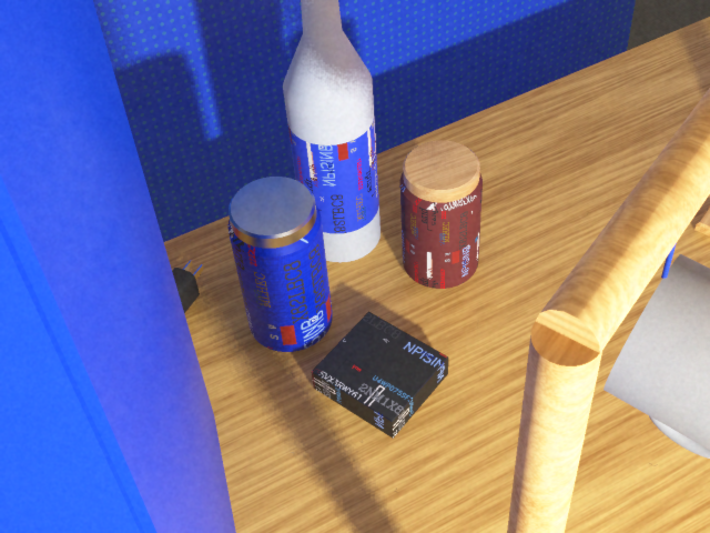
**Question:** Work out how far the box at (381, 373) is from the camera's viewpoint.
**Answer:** 85.4 centimetres

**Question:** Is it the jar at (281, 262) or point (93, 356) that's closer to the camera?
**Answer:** point (93, 356)

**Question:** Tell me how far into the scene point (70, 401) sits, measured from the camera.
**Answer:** 25.5 centimetres

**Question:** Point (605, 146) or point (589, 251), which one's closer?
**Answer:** point (589, 251)

